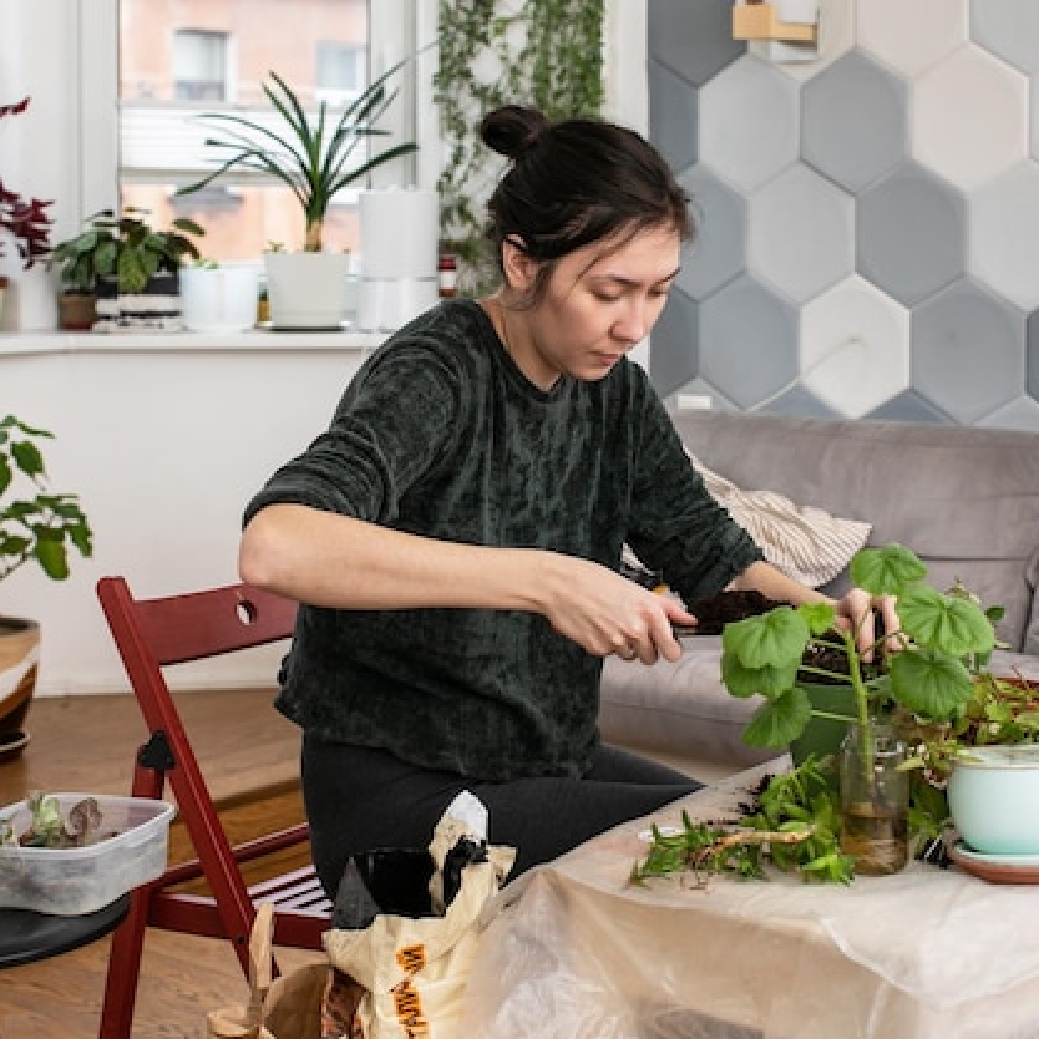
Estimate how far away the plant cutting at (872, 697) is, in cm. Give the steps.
Opposite edges: (722, 633), (906, 854)
Real size ≈ 23.2 cm
Apparent size = √((906 - 722)² + (854 - 633)²) = 288 px
Focal length ≈ 2170 px
Depth = focal length · real size / apparent size = 2170 · 23.2 / 288 = 174.8 cm
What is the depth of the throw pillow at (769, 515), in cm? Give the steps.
Opposite edges: (690, 457), (871, 527)
Real size ≈ 35.3 cm
Apparent size = √((871 - 690)² + (527 - 457)²) = 194 px
Depth = focal length · real size / apparent size = 2170 · 35.3 / 194 = 394.9 cm
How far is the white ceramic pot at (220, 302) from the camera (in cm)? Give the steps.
Opposite edges: (179, 290), (261, 290)
Real size ≈ 18.9 cm
Apparent size = 261 - 179 = 82 px
Depth = focal length · real size / apparent size = 2170 · 18.9 / 82 = 500.2 cm
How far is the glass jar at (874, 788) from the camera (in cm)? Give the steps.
Opposite edges: (874, 718), (874, 875)
Real size ≈ 12.7 cm
Apparent size = 875 - 718 = 157 px
Depth = focal length · real size / apparent size = 2170 · 12.7 / 157 = 175.5 cm
